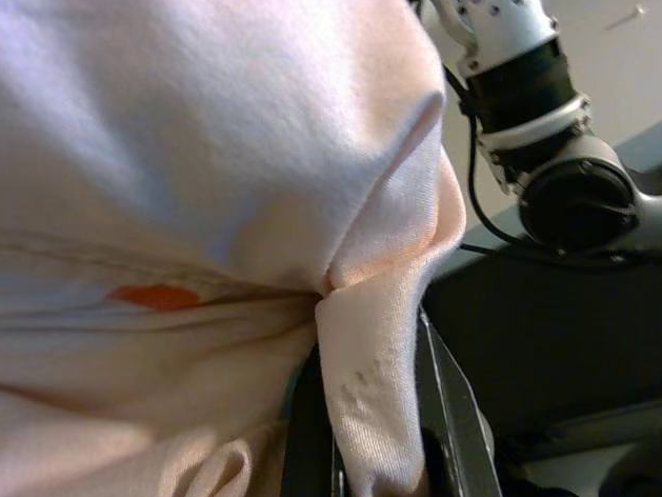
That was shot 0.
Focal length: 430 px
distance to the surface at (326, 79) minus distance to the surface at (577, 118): -19 centimetres
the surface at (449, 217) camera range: 8 centimetres
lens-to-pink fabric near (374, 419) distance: 6 centimetres
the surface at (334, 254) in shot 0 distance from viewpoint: 7 centimetres
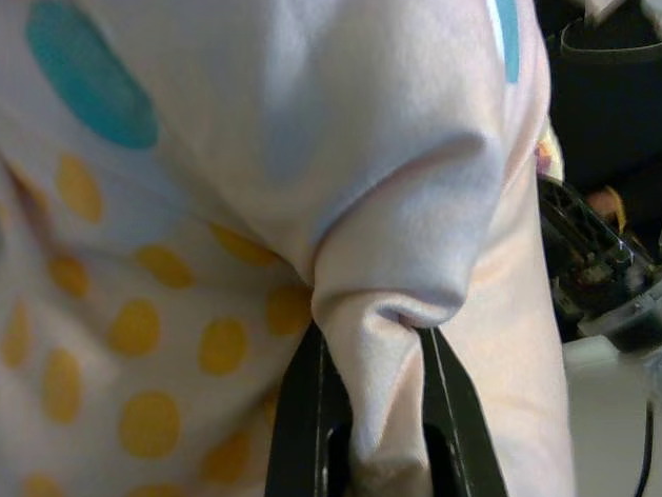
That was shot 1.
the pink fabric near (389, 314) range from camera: 7 centimetres
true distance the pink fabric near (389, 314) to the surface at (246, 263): 4 centimetres
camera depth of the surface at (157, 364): 9 centimetres
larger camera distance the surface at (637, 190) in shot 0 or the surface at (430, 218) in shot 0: The surface at (637, 190) in shot 0
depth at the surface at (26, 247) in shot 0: 7 centimetres
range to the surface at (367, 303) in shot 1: 7 centimetres
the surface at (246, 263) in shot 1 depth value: 9 centimetres
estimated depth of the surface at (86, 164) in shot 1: 8 centimetres
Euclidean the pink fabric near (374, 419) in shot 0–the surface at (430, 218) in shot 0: 3 centimetres
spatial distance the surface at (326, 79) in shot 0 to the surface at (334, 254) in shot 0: 3 centimetres
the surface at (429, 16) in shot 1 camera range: 6 centimetres
